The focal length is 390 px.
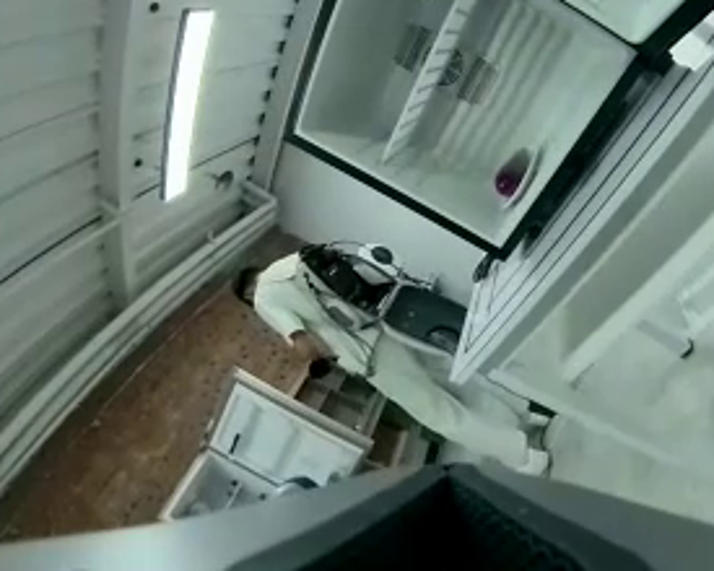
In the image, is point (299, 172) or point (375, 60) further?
point (299, 172)

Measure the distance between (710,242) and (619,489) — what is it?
0.989 metres

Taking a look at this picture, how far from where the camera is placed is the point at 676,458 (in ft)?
2.084

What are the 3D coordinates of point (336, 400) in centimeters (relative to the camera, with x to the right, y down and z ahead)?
(-19.0, 95.0, 322.7)

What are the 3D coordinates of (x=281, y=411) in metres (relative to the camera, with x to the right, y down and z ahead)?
(-0.407, 0.654, 2.054)

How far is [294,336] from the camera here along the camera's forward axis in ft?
5.446

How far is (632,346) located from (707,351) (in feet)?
1.328

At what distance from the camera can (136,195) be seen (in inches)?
107.24

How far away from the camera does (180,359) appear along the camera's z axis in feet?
10.454

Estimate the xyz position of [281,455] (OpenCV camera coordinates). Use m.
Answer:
(-0.432, 0.914, 2.085)

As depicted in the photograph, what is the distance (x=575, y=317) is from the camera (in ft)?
2.484

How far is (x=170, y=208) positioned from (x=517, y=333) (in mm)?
3214

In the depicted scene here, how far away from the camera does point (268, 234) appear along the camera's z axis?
426.8 cm

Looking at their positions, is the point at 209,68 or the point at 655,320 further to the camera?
the point at 209,68

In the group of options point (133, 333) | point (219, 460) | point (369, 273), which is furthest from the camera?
point (133, 333)

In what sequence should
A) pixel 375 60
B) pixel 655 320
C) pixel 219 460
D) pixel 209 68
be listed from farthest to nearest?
pixel 209 68
pixel 219 460
pixel 655 320
pixel 375 60

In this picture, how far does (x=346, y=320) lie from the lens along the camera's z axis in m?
1.642

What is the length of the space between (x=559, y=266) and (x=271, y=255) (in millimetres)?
3757

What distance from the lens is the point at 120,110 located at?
2.015 metres

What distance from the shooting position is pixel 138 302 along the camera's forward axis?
302.3 centimetres

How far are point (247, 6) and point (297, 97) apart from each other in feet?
8.727

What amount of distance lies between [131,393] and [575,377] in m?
3.131
